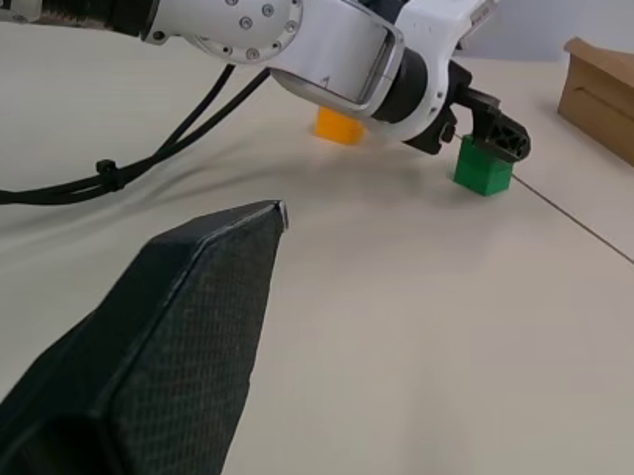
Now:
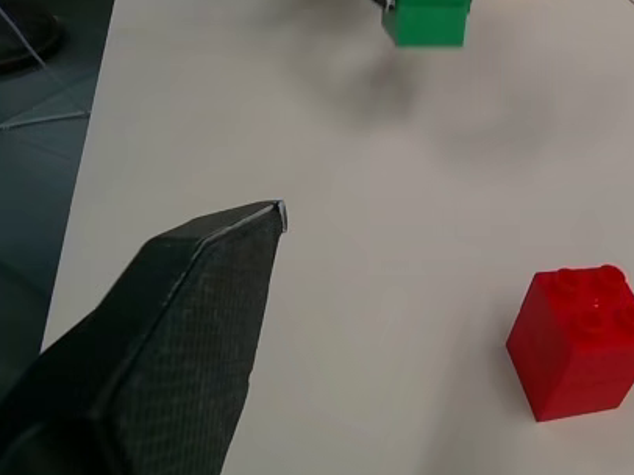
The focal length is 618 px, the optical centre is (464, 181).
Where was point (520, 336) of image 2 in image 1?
out of view
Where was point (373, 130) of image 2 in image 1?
hidden
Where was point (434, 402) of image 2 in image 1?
out of view
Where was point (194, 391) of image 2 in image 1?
on the gripper
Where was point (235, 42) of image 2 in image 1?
[1, 244]
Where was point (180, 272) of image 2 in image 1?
on the gripper
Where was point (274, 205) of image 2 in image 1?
on the gripper
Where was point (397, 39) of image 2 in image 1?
hidden
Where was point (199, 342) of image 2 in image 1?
on the gripper
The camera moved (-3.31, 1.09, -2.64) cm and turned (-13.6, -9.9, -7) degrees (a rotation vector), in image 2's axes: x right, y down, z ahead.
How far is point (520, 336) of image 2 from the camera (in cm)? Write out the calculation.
In image 1: out of view, so can't triangulate
Depth by eye ≈ 19.8 cm
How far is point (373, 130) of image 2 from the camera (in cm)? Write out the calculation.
In image 1: hidden, so can't triangulate
Depth by eye ≈ 29.0 cm
